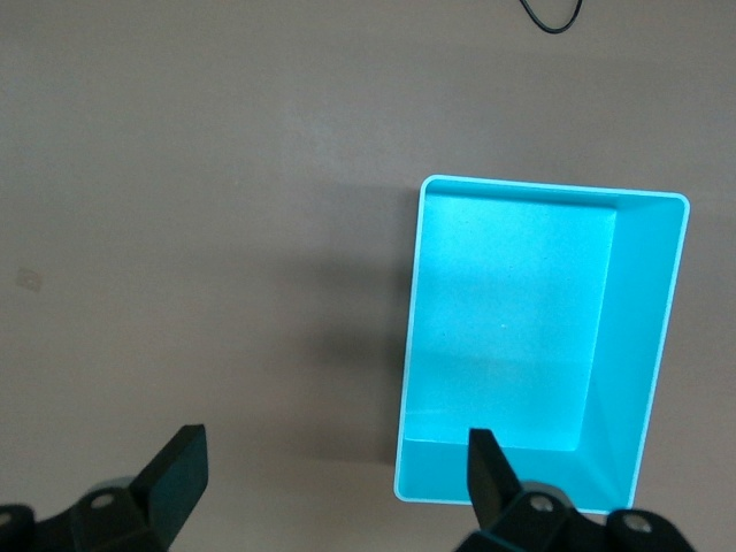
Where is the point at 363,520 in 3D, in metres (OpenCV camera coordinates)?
(-0.009, 0.308, 0.561)

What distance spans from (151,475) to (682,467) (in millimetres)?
643

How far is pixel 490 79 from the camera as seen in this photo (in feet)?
1.538

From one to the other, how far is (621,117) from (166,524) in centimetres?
53.8

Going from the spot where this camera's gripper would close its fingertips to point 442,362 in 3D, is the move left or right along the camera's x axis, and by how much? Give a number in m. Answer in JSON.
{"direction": "right", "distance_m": 0.095}

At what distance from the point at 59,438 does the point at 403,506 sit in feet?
1.424

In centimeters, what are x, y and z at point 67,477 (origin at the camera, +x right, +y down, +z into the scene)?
(-38.0, 25.1, 55.2)

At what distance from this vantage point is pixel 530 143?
480 mm

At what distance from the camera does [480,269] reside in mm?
503

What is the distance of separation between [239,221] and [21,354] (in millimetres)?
312

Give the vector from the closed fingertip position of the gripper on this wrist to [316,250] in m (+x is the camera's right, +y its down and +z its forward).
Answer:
(-0.050, -0.091, 0.337)

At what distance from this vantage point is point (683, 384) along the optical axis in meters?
0.526

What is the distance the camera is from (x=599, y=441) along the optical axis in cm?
49.8

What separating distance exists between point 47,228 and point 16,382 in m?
0.194

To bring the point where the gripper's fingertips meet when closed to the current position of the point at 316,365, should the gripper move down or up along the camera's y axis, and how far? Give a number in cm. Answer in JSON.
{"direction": "down", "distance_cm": 4.3}

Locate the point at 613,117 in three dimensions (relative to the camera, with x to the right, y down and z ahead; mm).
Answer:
(261, -172, 475)

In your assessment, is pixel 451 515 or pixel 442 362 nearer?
pixel 442 362

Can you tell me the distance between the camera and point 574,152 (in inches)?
18.93

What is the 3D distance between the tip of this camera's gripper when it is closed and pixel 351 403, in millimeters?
380

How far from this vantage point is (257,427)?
539mm

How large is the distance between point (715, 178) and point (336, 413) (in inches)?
19.84

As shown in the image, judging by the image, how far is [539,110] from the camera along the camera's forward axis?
0.474 m

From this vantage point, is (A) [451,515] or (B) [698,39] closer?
(B) [698,39]

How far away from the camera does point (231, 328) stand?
0.517m

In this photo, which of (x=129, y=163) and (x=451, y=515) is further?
(x=451, y=515)
